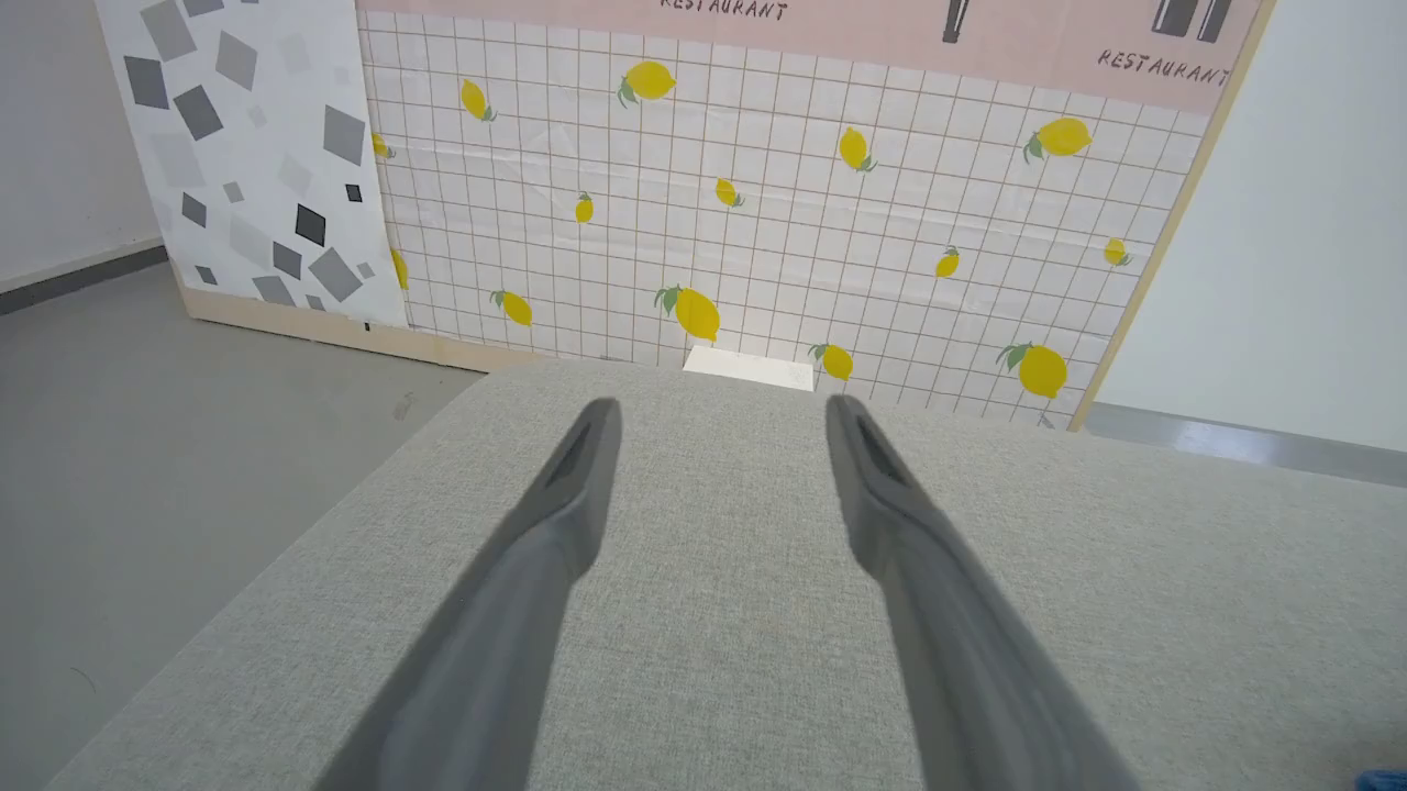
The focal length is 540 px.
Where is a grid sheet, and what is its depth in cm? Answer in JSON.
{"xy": [813, 267], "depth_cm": 86.9}
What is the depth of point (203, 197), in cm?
99.0
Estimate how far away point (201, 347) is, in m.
1.080
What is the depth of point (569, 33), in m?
0.768
